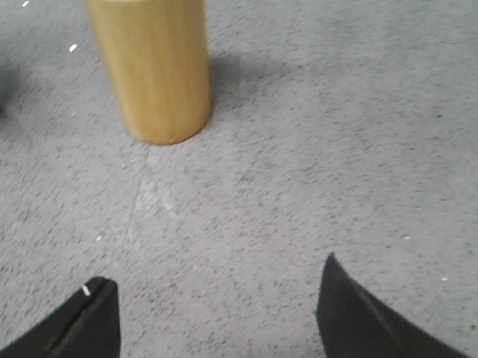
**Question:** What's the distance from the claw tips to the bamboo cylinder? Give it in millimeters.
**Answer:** 197 millimeters.

